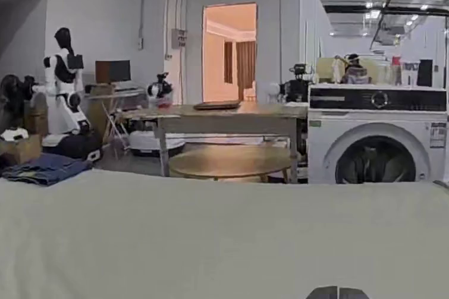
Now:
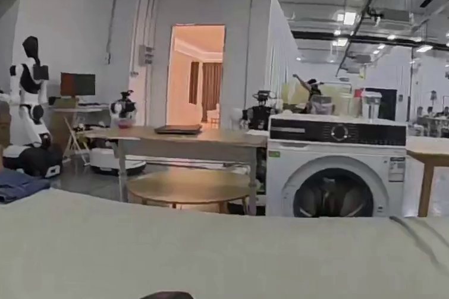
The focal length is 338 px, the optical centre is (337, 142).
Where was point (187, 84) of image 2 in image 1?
[222, 64]
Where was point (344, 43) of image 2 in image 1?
[376, 15]
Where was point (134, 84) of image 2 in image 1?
[169, 66]
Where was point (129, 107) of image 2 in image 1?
[166, 88]
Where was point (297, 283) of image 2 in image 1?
[345, 244]
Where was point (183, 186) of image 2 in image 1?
[224, 161]
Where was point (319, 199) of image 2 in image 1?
[360, 169]
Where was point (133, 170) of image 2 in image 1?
[173, 150]
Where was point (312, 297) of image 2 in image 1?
[361, 258]
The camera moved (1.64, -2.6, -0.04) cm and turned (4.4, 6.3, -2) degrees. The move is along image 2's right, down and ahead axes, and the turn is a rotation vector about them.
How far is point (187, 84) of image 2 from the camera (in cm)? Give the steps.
In image 1: (222, 64)
Lens distortion: too large to triangulate
Depth by eye ≈ 688.3 cm
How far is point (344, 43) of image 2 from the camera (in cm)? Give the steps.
In image 1: (376, 15)
Lens distortion: too large to triangulate
Depth by eye ≈ 850.9 cm
